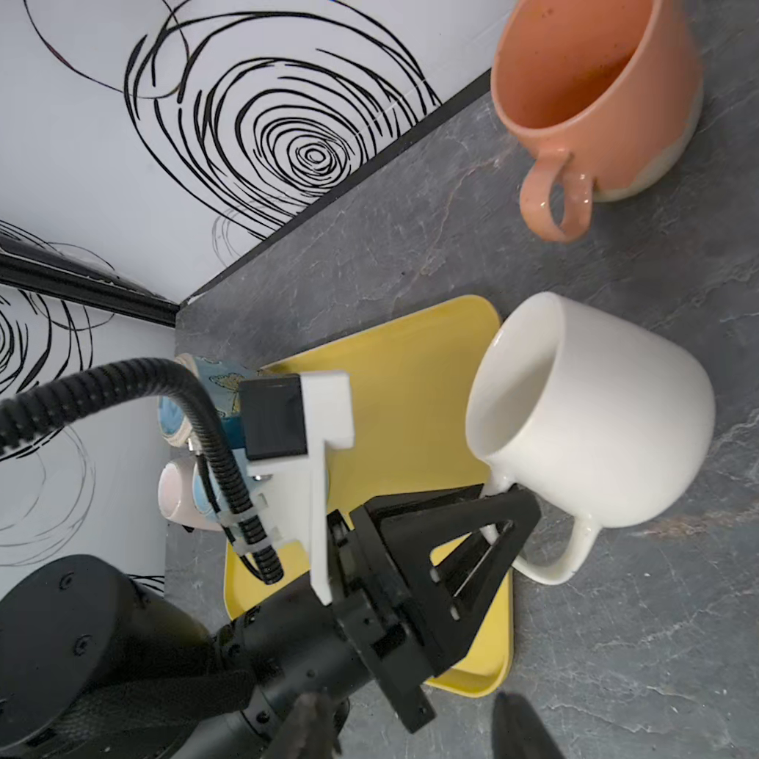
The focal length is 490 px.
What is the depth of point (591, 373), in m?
0.198
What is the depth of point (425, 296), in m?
0.419
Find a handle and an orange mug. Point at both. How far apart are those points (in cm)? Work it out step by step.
Handle: at (551, 169), depth ≈ 25.1 cm
Orange mug: at (595, 50), depth ≈ 28.0 cm
Offset in the image plane ≈ 8.5 cm
Depth offset = 28.0 - 25.1 = 2.9 cm
Total distance = √(offset in the image plane² + depth offset²) = √(8.5² + 2.9²) = 9.0 cm
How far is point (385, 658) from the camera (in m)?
0.193
